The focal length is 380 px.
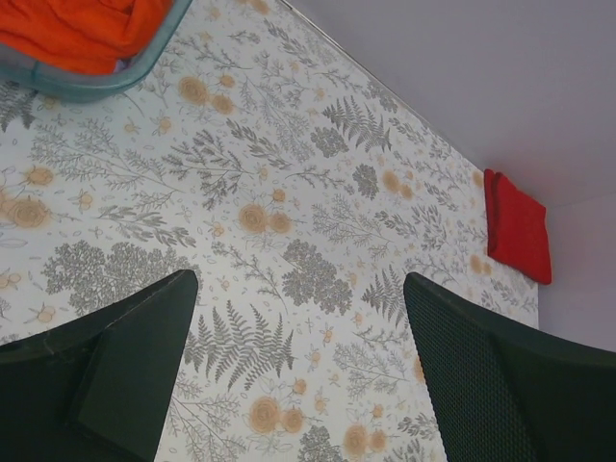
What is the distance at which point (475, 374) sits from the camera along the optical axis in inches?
3.44

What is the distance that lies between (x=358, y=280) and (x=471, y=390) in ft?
1.57

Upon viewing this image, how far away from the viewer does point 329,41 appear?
0.66m

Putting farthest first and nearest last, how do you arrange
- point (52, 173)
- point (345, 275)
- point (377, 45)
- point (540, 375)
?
1. point (377, 45)
2. point (345, 275)
3. point (52, 173)
4. point (540, 375)

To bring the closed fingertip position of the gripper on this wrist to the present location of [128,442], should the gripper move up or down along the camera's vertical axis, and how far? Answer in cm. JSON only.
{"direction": "down", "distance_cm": 3.4}

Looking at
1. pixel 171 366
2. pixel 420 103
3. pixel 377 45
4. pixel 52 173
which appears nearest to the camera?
pixel 171 366

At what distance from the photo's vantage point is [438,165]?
0.76 m

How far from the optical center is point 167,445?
376 millimetres

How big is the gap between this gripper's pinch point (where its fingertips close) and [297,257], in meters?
0.37

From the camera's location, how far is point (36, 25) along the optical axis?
354 millimetres

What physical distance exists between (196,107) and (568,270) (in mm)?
884

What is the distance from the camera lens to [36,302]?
34.2cm

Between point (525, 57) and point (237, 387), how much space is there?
68.2cm

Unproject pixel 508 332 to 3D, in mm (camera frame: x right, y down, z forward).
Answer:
(48, 22, 86)

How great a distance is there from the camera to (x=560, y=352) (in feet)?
0.23

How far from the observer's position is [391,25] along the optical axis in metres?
0.64

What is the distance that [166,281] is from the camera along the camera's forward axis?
12.8 cm

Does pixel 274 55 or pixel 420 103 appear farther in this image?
pixel 420 103

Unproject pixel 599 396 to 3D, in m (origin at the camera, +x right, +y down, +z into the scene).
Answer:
(0.041, 0.022, 0.052)

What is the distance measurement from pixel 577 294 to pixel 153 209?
2.943 feet

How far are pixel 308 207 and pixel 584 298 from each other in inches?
27.18

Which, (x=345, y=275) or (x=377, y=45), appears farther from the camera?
(x=377, y=45)

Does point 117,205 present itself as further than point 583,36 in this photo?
No

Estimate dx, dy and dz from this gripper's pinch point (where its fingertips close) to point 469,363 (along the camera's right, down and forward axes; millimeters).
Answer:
(42, 13, -58)

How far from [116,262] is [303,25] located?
488mm

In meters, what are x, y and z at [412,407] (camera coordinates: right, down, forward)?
(0.170, 0.263, 0.571)

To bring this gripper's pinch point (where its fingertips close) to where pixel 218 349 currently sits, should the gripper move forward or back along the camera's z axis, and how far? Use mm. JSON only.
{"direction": "forward", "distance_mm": 277}
